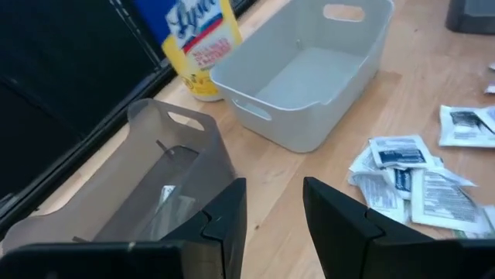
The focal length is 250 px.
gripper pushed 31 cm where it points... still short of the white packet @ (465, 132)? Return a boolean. False
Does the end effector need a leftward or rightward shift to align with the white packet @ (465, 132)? Right
